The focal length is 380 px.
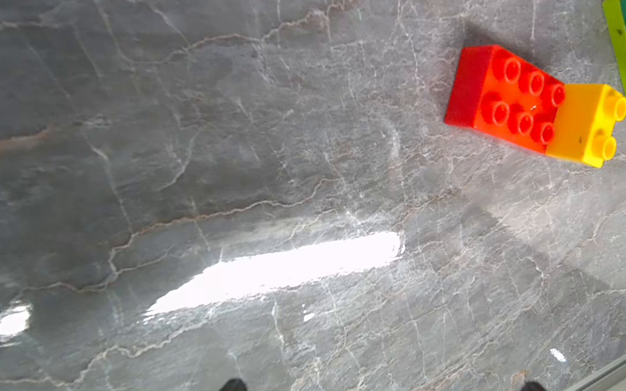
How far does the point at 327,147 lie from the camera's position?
14.1 cm

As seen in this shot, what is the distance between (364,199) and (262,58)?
0.203ft

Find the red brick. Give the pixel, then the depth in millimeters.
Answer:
(502, 97), 145 millimeters

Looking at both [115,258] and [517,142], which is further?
[517,142]

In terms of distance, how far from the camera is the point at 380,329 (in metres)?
0.170

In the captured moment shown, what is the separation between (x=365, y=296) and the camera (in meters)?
0.163

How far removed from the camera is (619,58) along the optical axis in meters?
0.192

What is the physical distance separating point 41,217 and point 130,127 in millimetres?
31

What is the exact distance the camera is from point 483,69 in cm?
14.1

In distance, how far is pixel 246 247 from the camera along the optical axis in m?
0.139

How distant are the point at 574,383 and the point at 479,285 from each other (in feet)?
0.484

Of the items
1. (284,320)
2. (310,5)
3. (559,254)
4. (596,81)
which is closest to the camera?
(310,5)

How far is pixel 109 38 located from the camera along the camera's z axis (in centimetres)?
11.2

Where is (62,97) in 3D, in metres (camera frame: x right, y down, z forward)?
(-0.063, -0.024, 0.111)

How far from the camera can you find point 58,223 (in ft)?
0.387

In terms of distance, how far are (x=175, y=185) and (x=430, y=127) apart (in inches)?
3.89

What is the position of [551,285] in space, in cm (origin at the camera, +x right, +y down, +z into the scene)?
(14.8, 5.3, 21.6)

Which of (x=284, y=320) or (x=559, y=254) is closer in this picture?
(x=284, y=320)
